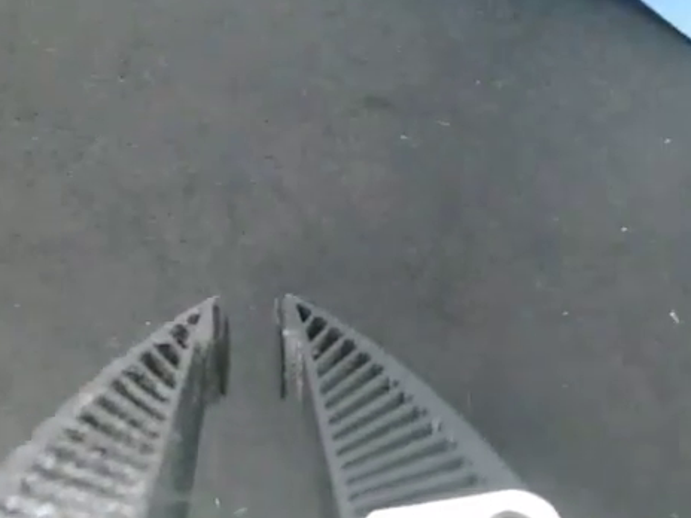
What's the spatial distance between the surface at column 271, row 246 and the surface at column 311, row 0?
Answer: 3.3 in
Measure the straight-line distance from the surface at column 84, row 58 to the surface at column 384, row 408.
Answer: 5.8 in
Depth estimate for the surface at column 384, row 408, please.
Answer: 4.1 in
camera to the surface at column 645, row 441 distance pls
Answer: 7.1 in
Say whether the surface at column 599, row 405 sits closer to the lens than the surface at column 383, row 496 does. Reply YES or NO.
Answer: NO
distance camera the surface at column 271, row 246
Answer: 7.3 in
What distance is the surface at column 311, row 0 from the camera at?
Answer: 8.2 in
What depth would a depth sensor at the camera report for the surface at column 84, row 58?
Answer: 7.6 in
